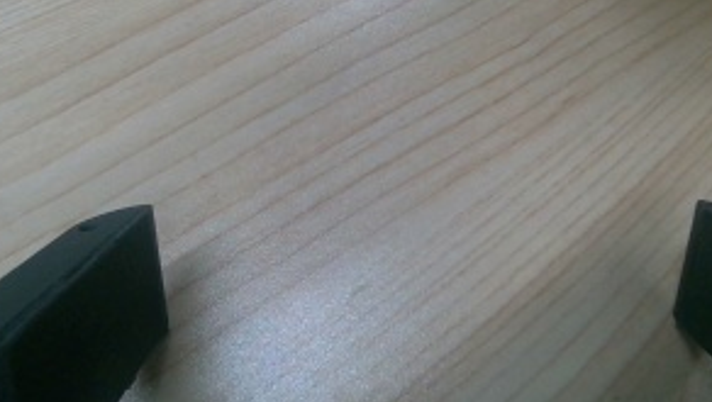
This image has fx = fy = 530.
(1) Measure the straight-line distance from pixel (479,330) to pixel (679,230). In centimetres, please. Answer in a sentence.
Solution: The estimated distance from pixel (679,230) to pixel (479,330) is 4.6 cm.
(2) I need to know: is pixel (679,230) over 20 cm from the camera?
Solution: No.
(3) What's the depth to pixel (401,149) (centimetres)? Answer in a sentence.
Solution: The picture puts pixel (401,149) at a depth of 11.2 cm.
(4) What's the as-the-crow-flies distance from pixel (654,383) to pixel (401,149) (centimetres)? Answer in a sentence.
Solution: The distance from pixel (654,383) to pixel (401,149) is 6.4 cm.
